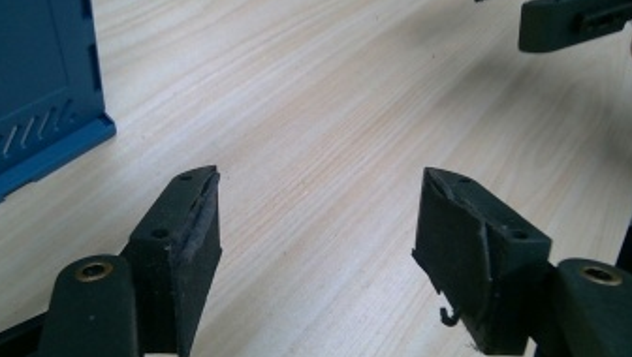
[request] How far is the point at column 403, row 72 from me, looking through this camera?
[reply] 25.2 centimeters
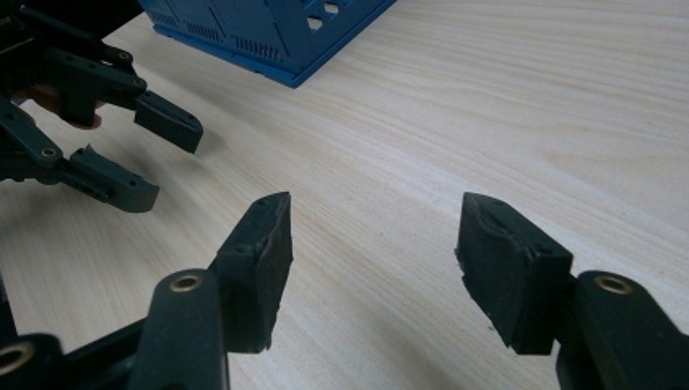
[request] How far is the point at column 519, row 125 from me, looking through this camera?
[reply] 18.3 centimeters
